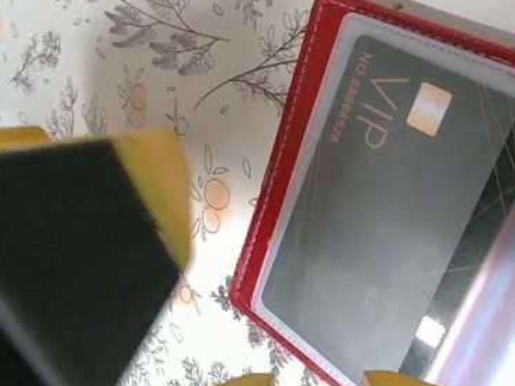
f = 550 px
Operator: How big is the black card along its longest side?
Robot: Approximately 92 mm
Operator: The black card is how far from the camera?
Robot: Approximately 145 mm
